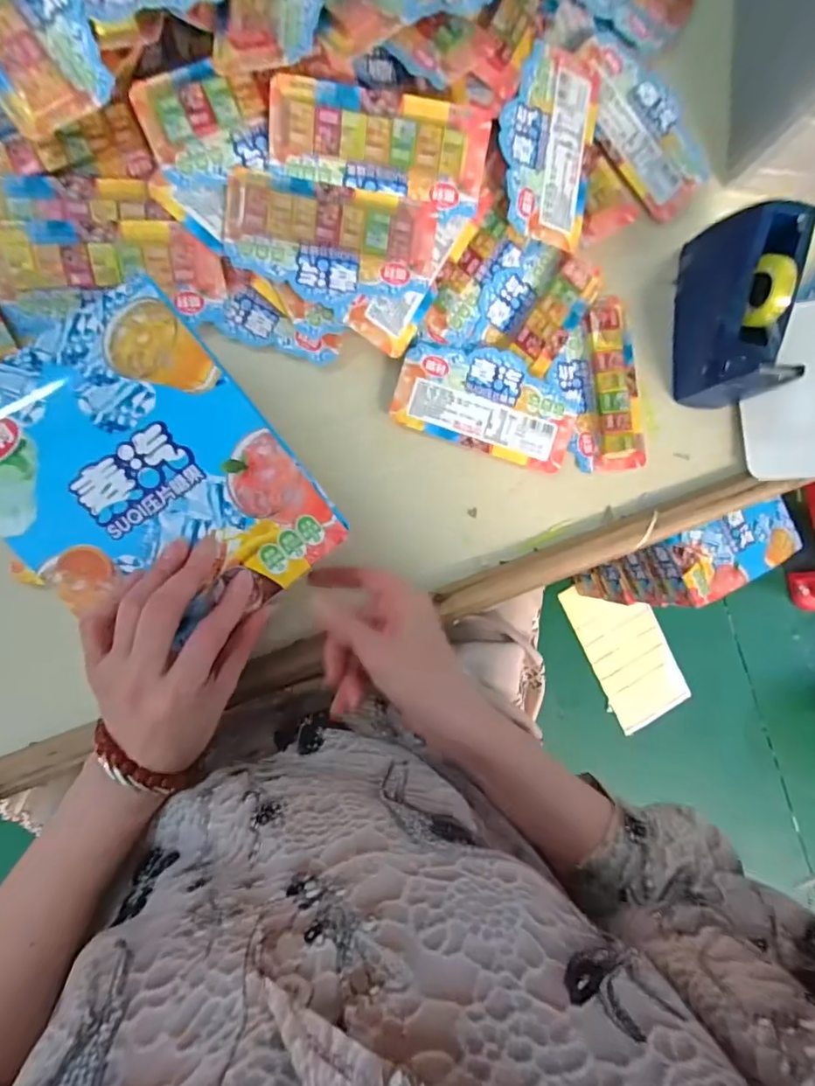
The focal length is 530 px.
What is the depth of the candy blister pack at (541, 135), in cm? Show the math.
Edges: (557, 47), (531, 238)
Actual size ≈ 14.9 cm
Size in pixels = √((557 - 531)² + (238 - 47)²) = 193 px
Distance from the camera = focal length × actual size / size in pixels = 530 × 14.9 / 193 = 40.9 cm
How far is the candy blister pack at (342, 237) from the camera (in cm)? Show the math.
Edges: (223, 225), (430, 264)
Actual size ≈ 15.0 cm
Size in pixels = √((430 - 223)² + (264 - 225)²) = 211 px
Distance from the camera = focal length × actual size / size in pixels = 530 × 15.0 / 211 = 37.7 cm
